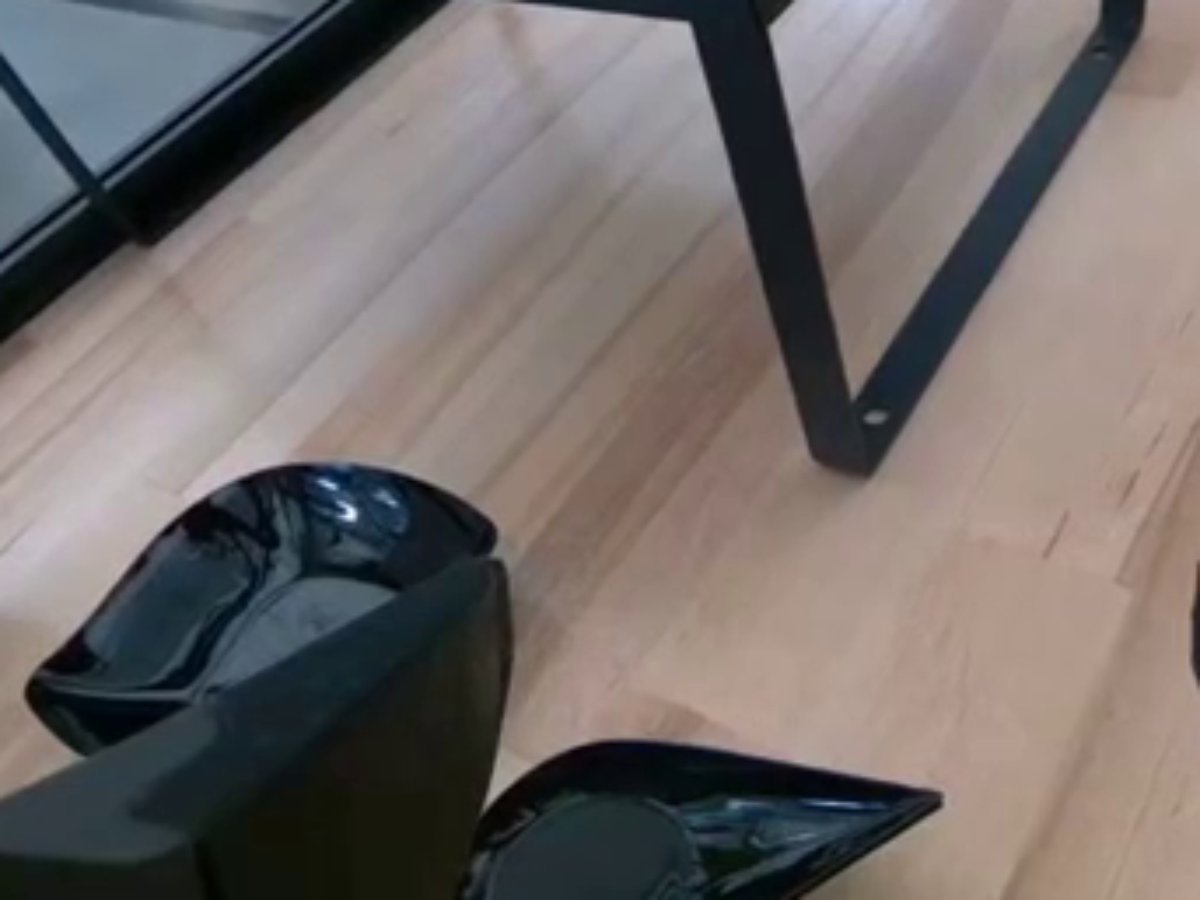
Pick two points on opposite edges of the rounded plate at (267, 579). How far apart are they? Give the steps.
Real size: about 10.2 cm
Edge pixels: (30, 684), (431, 483)
Apparent size = sqrt((431 - 30)^2 + (684 - 483)^2) = 449 px
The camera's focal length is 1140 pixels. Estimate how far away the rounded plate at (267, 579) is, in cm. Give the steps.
Depth = focal length * real size / apparent size = 1140 * 10.2 / 449 = 25.9 cm
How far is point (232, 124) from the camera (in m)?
0.470
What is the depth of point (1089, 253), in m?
0.322
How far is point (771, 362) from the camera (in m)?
0.319
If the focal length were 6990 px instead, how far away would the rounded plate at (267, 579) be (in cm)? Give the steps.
Depth = focal length * real size / apparent size = 6990 * 10.2 / 449 = 158.8 cm
